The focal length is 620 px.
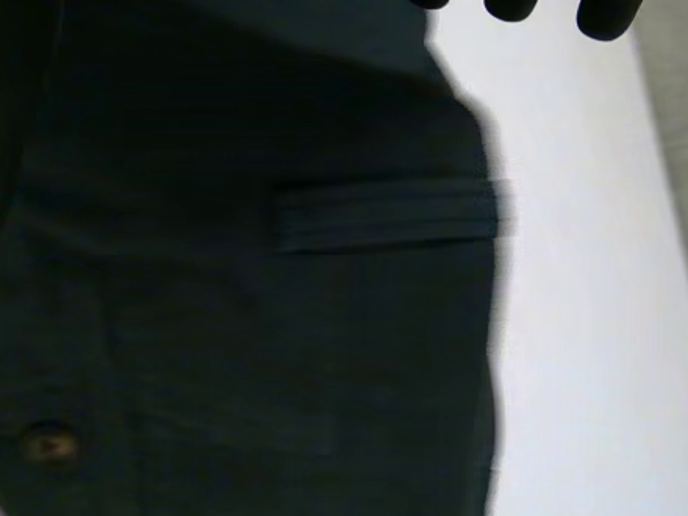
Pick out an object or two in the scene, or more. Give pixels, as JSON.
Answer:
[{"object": "button", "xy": [50, 443]}, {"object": "cloth", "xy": [263, 326]}]

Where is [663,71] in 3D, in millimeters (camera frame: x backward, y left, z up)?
(-699, -363, 212)

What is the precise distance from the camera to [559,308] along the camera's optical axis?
18.12 inches

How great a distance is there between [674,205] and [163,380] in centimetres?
66.5

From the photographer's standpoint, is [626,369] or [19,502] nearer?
[19,502]

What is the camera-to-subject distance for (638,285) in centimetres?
57.0

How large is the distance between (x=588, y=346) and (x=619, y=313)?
0.242ft

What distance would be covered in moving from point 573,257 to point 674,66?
34.6 centimetres

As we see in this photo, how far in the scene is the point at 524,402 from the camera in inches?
15.95

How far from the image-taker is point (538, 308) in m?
0.441

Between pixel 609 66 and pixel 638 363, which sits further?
pixel 609 66

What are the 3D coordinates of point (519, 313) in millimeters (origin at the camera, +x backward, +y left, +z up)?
(-423, -118, -37)

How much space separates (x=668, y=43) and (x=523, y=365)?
1.614 feet

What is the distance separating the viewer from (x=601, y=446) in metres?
0.459

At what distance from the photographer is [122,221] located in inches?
6.39

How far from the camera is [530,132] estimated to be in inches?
19.39

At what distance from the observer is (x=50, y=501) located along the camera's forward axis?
0.202 metres
